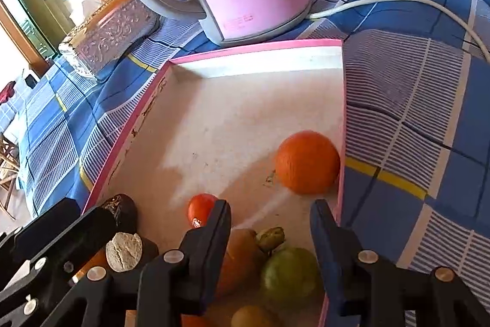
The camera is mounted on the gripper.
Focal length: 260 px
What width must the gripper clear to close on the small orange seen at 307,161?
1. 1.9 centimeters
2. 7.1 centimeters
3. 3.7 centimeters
3
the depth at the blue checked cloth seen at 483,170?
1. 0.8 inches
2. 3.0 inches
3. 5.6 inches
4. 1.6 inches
3
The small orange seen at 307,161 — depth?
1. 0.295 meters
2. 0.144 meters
2
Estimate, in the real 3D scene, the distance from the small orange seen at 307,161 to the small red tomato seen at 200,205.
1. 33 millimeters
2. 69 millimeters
2
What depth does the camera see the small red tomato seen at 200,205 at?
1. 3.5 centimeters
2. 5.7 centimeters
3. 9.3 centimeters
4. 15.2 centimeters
4
